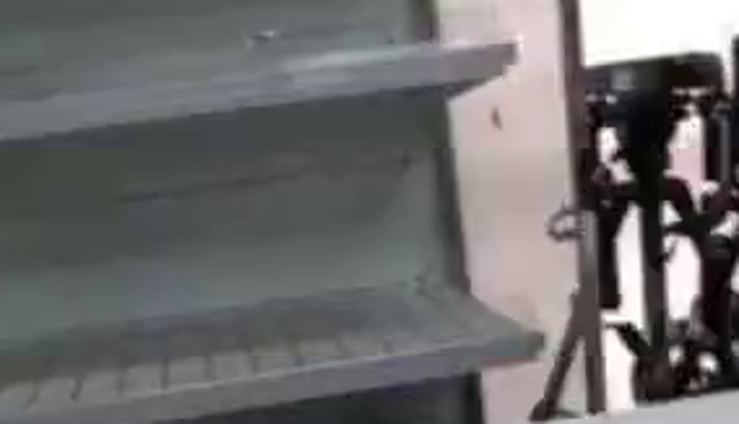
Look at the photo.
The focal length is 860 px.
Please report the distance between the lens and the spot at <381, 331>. 47.0 in
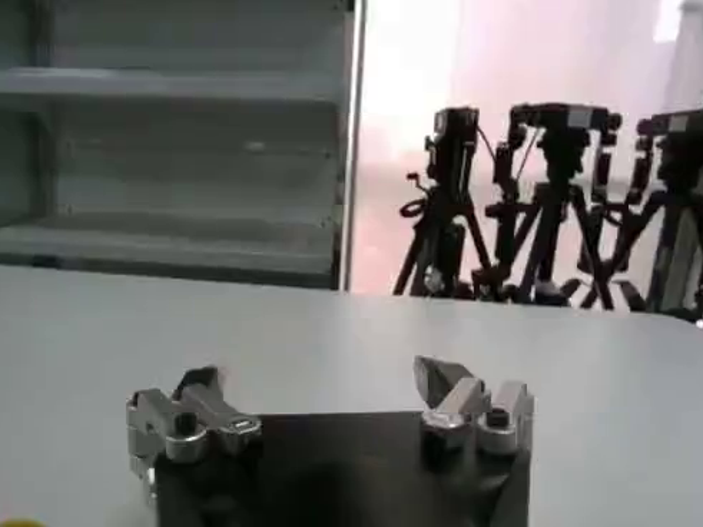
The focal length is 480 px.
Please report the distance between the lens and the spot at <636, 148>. 49.5 in
